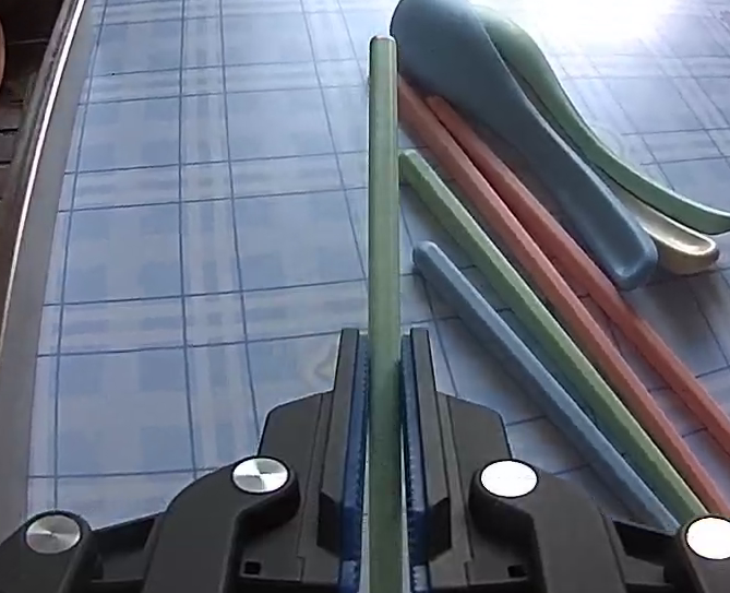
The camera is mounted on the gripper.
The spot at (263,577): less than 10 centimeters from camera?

Yes.

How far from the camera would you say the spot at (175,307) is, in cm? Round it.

18

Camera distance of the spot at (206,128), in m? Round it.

0.22

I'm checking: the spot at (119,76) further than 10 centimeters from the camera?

Yes.

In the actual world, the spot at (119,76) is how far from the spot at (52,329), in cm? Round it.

11

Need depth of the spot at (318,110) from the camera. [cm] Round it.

23

